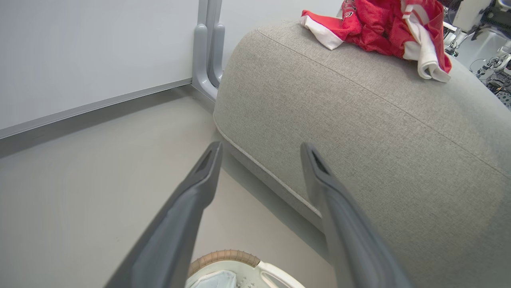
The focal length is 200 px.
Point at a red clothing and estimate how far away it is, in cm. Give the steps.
Position in the image: (379, 27)
Edges: (318, 41), (443, 41)
Span in the image = 443 - 318 = 125 px
Real span ~ 16.9 cm
Distance from the camera = focal length * real span / span in the image = 200 * 16.9 / 125 = 27.0 cm
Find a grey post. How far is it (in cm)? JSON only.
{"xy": [208, 52], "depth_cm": 59.8}
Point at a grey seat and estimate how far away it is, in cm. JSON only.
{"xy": [359, 120], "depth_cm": 25.2}
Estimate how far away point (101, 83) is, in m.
0.417
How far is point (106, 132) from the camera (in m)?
0.472
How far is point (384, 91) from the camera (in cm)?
25.1
